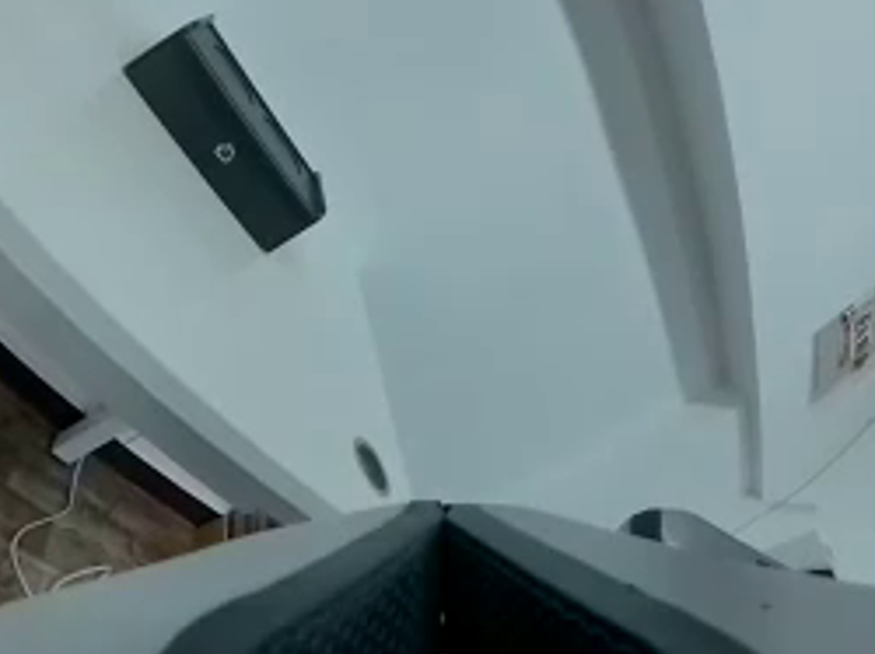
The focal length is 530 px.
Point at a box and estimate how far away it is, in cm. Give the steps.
Location: (225, 131)
Edge pixels: (162, 41), (303, 229)
Size in the image = √((303 - 162)² + (229 - 41)²) = 235 px
Real size ≈ 22.9 cm
Distance = focal length · real size / size in the image = 530 · 22.9 / 235 = 51.6 cm
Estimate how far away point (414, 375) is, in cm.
110.5
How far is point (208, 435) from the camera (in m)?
0.317
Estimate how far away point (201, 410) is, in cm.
30.8
